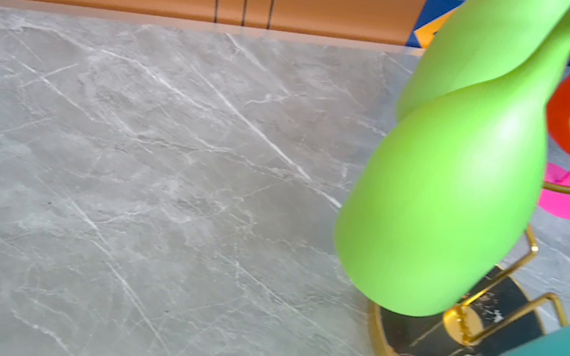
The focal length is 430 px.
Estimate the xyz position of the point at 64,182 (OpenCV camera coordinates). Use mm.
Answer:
(-210, 5, 399)

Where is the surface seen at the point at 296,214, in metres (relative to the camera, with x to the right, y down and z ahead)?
(0.010, 0.036, 0.432)

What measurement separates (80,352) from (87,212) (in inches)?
4.81

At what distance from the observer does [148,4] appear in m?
0.589

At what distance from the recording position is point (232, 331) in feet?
1.143

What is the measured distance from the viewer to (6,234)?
358 millimetres

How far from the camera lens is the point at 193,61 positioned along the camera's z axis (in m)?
0.532

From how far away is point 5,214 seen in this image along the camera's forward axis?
36.9cm

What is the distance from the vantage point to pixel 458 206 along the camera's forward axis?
185 mm

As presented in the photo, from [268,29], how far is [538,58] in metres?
0.469

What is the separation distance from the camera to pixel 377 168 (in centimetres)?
21.2

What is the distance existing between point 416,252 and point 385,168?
0.127 ft

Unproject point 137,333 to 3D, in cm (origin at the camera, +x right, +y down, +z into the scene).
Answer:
(-11.9, 11.8, 33.2)

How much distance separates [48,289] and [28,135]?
16.3cm

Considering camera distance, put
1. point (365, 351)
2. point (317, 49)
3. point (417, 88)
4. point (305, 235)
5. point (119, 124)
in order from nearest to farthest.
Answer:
point (417, 88) < point (365, 351) < point (305, 235) < point (119, 124) < point (317, 49)

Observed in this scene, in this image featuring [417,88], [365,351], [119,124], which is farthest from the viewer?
[119,124]

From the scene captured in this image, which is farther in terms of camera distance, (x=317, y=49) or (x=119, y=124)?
(x=317, y=49)

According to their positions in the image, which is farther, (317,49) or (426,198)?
(317,49)

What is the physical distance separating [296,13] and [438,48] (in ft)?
1.183

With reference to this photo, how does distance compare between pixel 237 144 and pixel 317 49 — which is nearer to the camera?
pixel 237 144

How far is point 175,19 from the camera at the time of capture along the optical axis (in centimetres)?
60.6

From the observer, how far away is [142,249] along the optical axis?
1.233 feet

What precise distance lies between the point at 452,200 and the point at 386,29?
0.512 metres
